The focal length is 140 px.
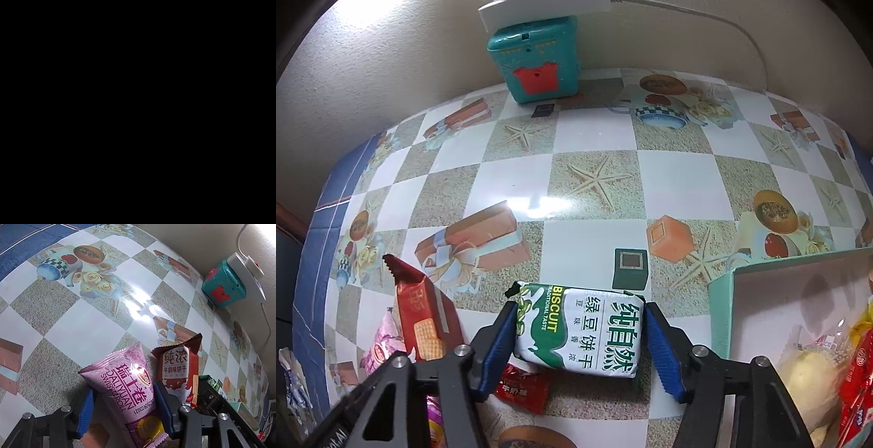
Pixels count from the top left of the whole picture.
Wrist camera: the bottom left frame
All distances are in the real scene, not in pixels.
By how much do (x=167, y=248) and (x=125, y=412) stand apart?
1.088 feet

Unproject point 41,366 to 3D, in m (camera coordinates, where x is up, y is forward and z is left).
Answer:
(-0.026, 0.099, 0.088)

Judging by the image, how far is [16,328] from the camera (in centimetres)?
9.6

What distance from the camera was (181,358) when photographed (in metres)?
0.126

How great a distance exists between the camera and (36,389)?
90 mm

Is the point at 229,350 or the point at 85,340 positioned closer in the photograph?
the point at 85,340

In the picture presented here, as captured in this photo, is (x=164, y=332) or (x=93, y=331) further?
(x=164, y=332)

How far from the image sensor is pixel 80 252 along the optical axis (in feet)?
0.528

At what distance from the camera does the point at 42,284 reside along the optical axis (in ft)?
0.401

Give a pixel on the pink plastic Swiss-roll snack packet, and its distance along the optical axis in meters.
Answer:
[129,393], 0.093 meters

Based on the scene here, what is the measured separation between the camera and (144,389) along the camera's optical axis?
0.099m

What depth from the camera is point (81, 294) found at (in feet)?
0.459

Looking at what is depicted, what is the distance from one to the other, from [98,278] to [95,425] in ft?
0.549

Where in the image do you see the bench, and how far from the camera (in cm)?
(85,329), 13.0 cm

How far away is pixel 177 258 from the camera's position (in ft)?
0.868

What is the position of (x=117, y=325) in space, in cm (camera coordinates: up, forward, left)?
(1.2, 14.7, 2.3)

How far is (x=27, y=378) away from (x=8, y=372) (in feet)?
0.077

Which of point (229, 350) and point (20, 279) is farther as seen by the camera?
point (229, 350)

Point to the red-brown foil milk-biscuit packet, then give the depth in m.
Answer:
(177,366), 0.126 m

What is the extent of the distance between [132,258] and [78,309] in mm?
133
